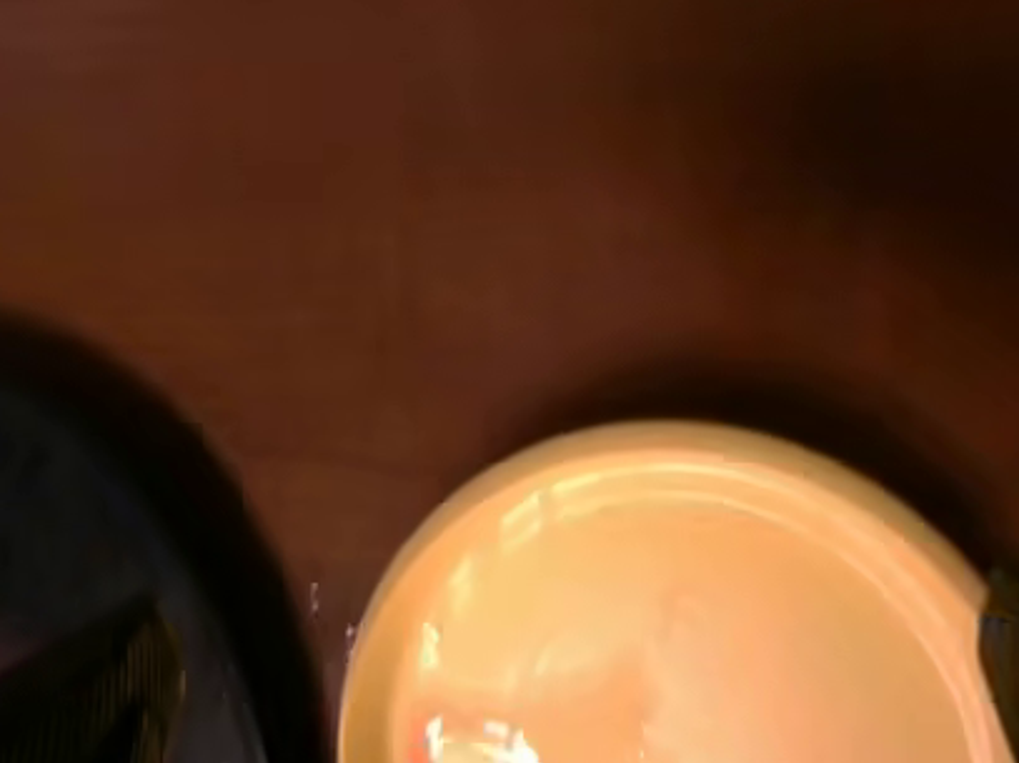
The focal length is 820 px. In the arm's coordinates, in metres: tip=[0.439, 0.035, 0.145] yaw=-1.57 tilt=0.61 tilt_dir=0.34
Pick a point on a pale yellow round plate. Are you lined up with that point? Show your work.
Pale yellow round plate: pixel (672, 619)
Going straight down, the gripper lands at: (671, 541)
Error right in the picture ≈ 0.000 m
Error up in the picture ≈ -0.022 m
Picture right, in the arm's axes = (cos(yaw), sin(yaw)) = (cos(-1.57), sin(-1.57)) = (0.001, -1.000)
Picture up, in the arm's axes = (-sin(yaw), cos(yaw)) = (1.000, 0.001)
Move = error right × picture right + error up × picture up = 0.000 × (0.001, -1.000) + (-0.022) × (1.000, 0.001) = (-0.022, 0.000) m
Goal = tip + move = (0.439, 0.035) + (-0.022, 0.000) = (0.417, 0.035) m
Length of the move = √((-0.022)² + 0.000²) = 0.022 m
Lined up (within 0.02 m)? 0.022 ≥ 0.02, so no
